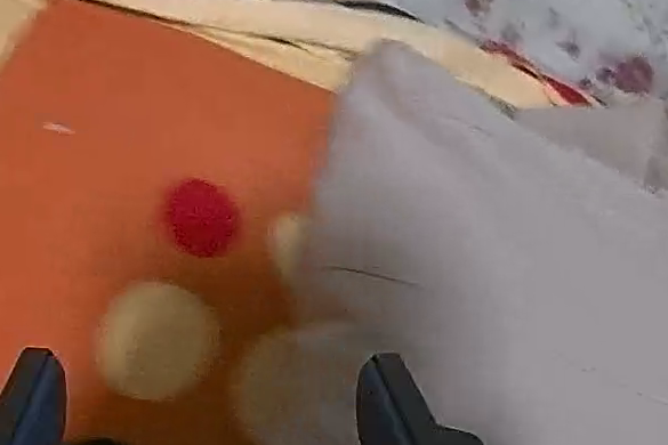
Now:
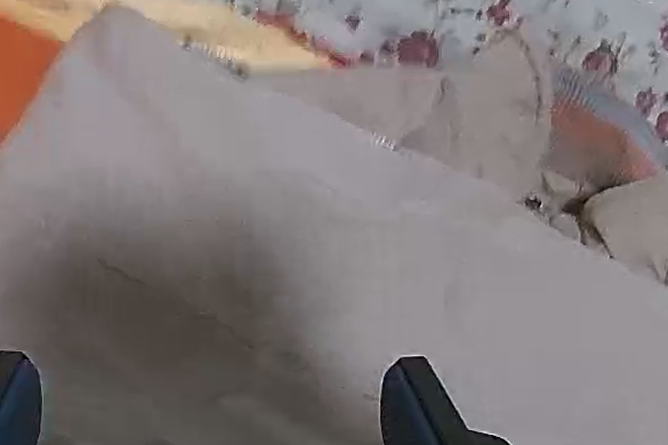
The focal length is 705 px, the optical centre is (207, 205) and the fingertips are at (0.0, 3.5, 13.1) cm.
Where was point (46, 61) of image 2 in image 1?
[322, 105]
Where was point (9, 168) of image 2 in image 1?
[322, 233]
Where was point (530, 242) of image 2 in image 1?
out of view
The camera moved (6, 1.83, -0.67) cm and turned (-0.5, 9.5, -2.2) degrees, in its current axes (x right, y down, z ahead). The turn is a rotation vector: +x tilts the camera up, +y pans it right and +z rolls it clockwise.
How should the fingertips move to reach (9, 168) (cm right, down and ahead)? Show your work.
Same point in image 1: (322, 233)
Lens distortion: small
Corrected for the turn = (322, 233) rotated by (0.5, -9.5, 2.2) degrees = (203, 229)
Parallax in x = 203 - 9 = 194 px
Pixels from centre = 203 - 207 = -4 px
Depth = (focal length · move right - pixels from centre · move ahead) / parallax = (705 · 6 - (-4) · (-0.67)) / 194 = (4230 - 2.68) / 194 = 4227.32 / 194 = 21.8 cm
Right of the camera ≈ -6.3 cm
Down from the camera ≈ -1.2 cm
Offset = (right, down, depth) - fingertips = (-6.3, -1.2, 21.8) - (0.0, 3.5, 13.1) = (-6.3, -4.7, 8.7) cm
Between the fingers? no
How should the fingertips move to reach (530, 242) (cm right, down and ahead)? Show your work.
Same point in image 1: out of view, so can't triangulate
Estimated depth ≈ 24.6 cm
Right of the camera ≈ 12.2 cm
Down from the camera ≈ 1.4 cm
Offset = (right, down, depth) - fingertips = (12.2, 1.4, 24.6) - (0.0, 3.5, 13.1) = (12.2, -2.1, 11.5) cm
Between the fingers? no
